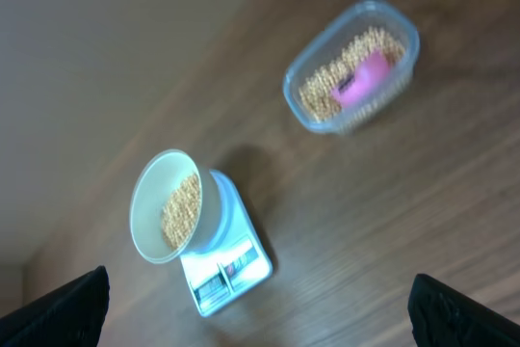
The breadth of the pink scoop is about 2.7cm.
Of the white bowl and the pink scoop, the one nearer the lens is the pink scoop.
